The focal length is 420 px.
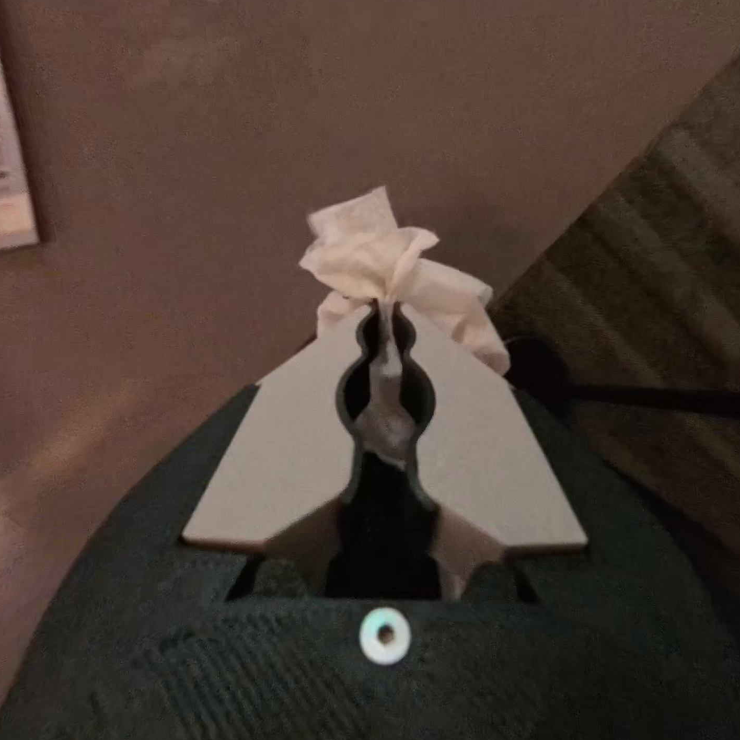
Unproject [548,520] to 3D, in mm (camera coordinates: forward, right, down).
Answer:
(67, 29, 24)

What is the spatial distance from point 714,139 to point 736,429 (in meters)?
0.724

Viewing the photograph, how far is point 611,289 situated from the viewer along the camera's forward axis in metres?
0.970

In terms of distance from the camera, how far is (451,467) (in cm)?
7.7

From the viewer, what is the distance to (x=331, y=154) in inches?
8.88

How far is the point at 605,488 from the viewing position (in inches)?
2.83

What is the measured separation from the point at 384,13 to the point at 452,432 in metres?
0.259

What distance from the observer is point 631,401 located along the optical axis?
0.612m

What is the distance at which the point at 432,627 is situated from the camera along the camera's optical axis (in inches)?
2.06

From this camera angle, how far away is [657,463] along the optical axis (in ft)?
3.202

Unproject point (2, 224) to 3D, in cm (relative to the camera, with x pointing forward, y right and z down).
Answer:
(21.3, -18.1, -7.3)

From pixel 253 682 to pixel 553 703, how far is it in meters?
0.032

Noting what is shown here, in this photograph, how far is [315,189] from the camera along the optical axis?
22.5cm

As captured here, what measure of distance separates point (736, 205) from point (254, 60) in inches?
50.12

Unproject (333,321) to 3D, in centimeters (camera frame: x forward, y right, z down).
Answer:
(15.6, -1.3, -1.8)

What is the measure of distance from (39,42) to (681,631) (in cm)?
33.4

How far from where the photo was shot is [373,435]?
0.151 metres

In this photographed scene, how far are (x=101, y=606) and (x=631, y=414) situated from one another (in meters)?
1.125
